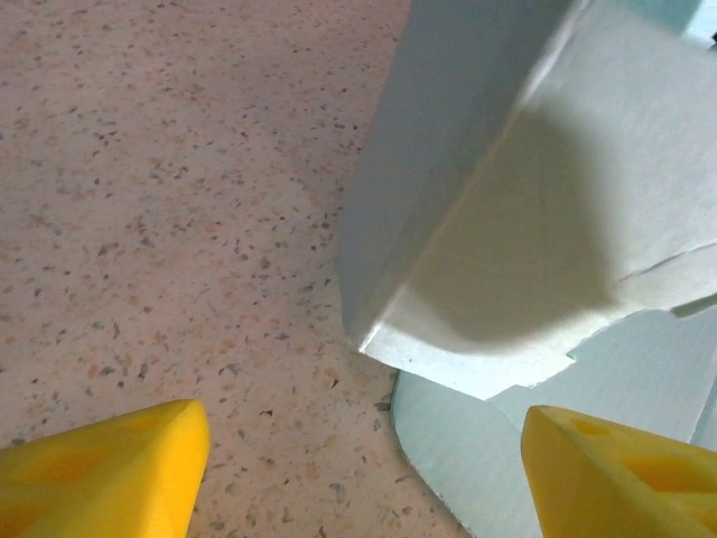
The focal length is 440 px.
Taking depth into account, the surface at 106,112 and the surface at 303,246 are 0.08 m apart.
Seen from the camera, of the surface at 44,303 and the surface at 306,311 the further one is the surface at 306,311.
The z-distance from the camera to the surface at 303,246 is 0.15 m.
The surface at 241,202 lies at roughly 0.15 m from the camera.
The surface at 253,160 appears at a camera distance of 0.16 m.
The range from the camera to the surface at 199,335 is 0.12 m.
